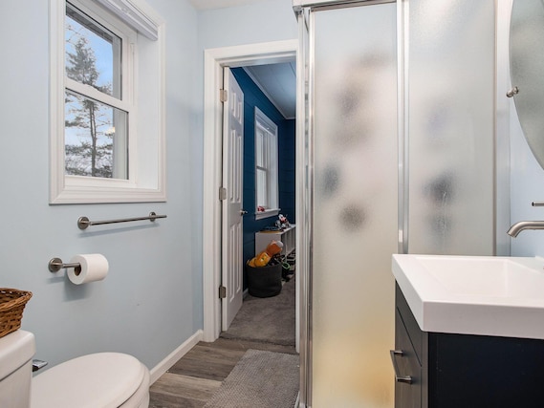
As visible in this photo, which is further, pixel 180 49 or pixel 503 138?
pixel 180 49

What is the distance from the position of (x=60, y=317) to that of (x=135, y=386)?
20.6 inches

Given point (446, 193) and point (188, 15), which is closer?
point (446, 193)

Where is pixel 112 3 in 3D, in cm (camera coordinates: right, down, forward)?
(-83, -105, 157)

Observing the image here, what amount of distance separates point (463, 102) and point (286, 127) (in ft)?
15.1

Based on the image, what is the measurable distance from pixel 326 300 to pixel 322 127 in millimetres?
798

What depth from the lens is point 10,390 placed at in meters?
0.66

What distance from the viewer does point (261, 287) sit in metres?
3.25

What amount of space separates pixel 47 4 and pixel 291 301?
284cm

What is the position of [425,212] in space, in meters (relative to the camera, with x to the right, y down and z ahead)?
(0.66, 0.04, 1.24)

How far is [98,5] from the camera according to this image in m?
1.60

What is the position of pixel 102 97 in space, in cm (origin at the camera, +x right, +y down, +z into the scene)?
(-92, -58, 164)

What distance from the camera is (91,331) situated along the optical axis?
1398 millimetres

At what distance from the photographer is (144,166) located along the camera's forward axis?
1.88 m

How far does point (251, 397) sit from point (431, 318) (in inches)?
56.6

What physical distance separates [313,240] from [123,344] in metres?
1.16

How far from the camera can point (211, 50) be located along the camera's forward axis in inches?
89.0

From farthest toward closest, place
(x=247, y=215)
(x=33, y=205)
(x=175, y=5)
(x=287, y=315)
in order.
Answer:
1. (x=247, y=215)
2. (x=287, y=315)
3. (x=175, y=5)
4. (x=33, y=205)

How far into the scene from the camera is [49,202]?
1.21m

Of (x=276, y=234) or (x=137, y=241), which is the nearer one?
(x=137, y=241)

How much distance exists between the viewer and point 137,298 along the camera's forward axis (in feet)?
5.55

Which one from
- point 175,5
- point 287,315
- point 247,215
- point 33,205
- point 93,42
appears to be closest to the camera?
point 33,205

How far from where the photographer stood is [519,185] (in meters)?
1.12
